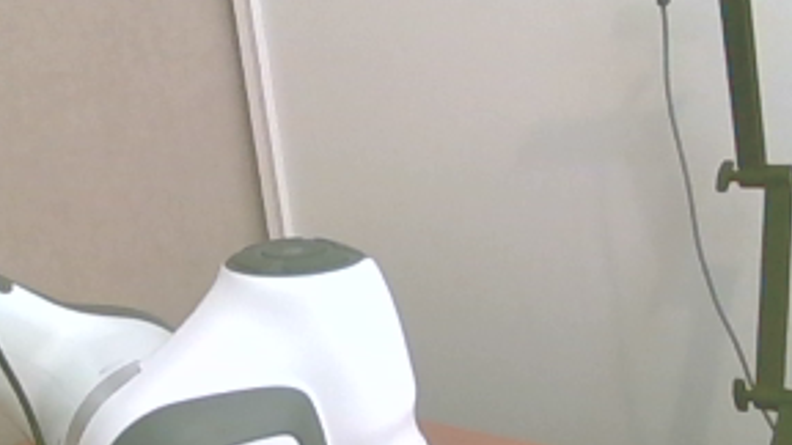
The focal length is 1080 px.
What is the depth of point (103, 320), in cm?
57.2
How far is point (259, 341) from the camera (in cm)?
49.0
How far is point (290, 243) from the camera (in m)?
0.533
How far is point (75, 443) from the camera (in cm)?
49.2
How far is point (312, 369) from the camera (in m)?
0.497
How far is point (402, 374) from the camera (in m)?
0.525
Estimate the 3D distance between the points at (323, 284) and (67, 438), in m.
0.139
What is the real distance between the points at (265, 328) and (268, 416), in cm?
4.0
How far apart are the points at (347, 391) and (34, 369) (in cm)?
16.7
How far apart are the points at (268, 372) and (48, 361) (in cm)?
13.4
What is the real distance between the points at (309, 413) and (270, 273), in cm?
6.6
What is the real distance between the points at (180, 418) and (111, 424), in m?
0.032
